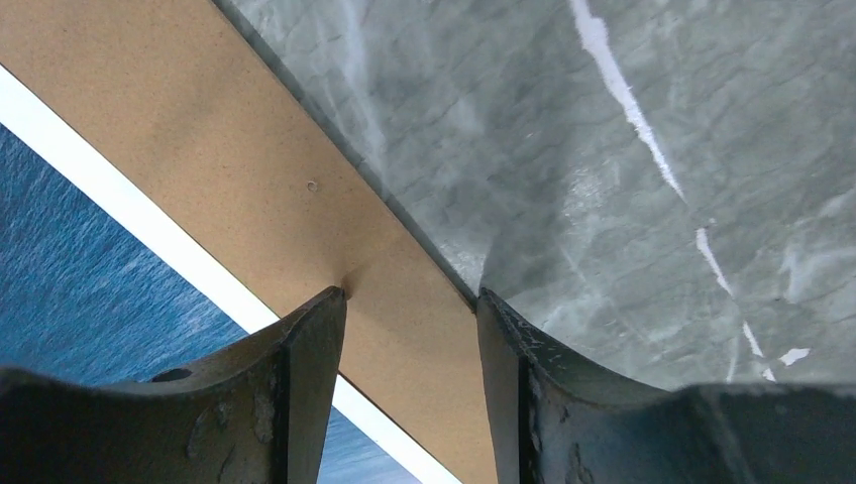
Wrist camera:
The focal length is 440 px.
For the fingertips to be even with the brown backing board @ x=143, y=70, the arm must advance 0.036 metres.
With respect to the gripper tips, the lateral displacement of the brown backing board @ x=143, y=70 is 0.076 metres to the left.
